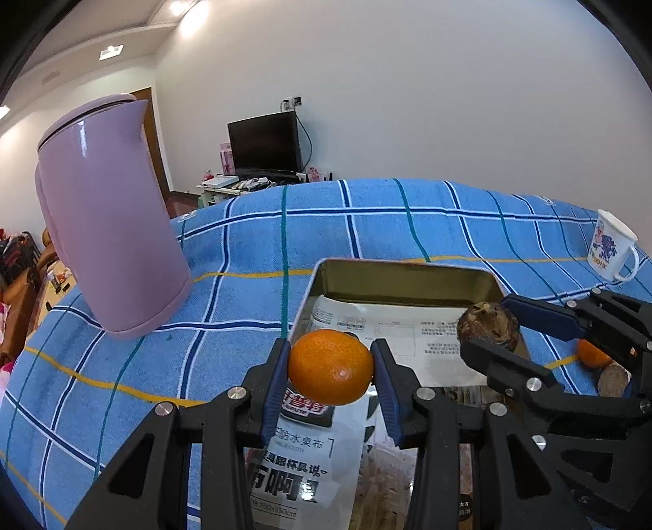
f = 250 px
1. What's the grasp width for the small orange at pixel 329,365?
3.7 cm, roughly.
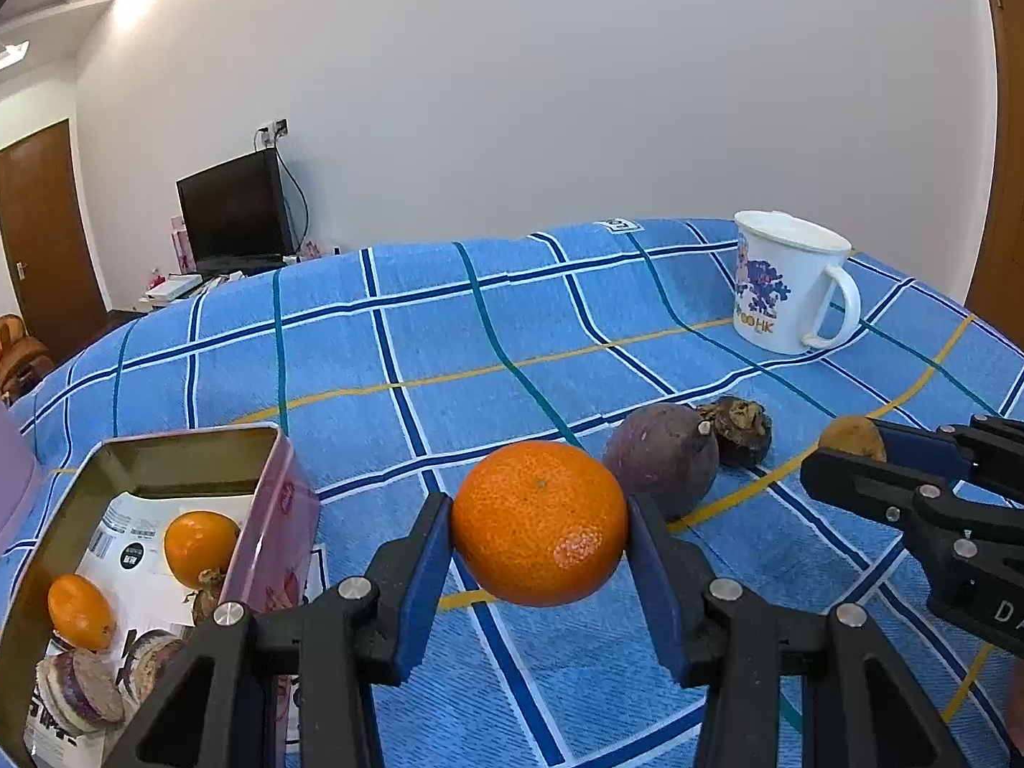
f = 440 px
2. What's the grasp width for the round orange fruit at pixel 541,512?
4.4 cm, roughly.
